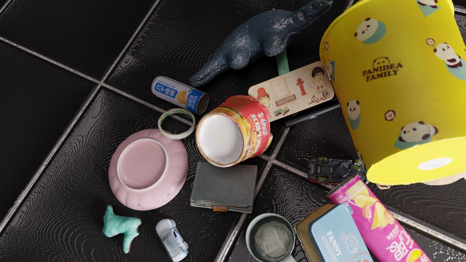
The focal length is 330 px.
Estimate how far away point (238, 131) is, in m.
0.61
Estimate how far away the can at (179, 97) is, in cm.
79.1
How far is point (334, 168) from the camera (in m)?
0.64
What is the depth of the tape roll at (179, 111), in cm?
77.0
